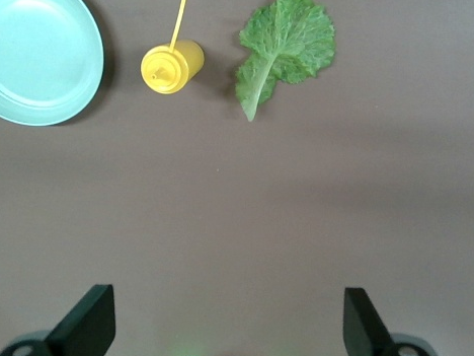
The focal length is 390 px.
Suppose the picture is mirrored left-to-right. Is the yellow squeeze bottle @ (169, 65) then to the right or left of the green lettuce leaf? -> right
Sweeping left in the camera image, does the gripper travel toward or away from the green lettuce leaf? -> away from
